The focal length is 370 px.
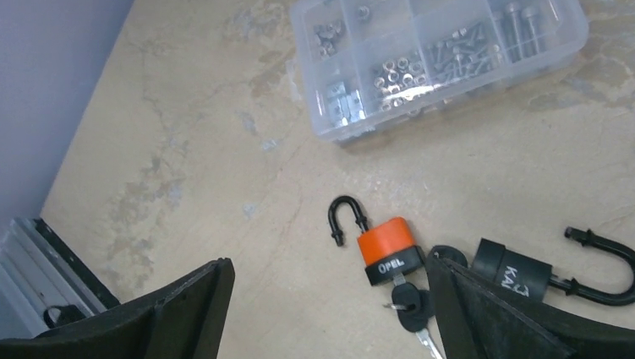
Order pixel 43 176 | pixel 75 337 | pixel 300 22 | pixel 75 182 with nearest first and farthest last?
pixel 75 337
pixel 300 22
pixel 75 182
pixel 43 176

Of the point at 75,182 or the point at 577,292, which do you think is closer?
the point at 577,292

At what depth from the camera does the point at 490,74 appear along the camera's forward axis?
0.811ft

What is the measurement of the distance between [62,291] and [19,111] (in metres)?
0.246

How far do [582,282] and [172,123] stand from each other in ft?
1.415

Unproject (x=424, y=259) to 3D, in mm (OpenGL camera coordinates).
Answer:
(82, -62, -276)

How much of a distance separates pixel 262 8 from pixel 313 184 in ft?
0.700

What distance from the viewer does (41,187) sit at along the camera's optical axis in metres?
0.562

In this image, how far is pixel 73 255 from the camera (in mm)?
497

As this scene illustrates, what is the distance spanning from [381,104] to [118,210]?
36.5 centimetres

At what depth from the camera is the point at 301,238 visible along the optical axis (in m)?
0.339

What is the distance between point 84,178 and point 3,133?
0.376ft

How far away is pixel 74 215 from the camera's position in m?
0.509

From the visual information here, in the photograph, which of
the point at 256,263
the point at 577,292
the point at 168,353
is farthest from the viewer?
the point at 256,263

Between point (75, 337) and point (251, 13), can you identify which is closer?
point (75, 337)

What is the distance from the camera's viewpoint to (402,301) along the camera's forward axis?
26.9 cm

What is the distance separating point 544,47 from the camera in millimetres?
232

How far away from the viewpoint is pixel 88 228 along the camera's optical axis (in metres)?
0.491

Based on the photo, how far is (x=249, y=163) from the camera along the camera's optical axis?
382mm

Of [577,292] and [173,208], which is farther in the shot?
[173,208]

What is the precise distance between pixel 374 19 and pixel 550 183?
0.604ft

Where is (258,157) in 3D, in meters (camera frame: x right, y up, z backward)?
(-0.060, 0.022, -0.379)

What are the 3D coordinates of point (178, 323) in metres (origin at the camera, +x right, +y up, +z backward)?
(-0.036, -0.037, -0.094)
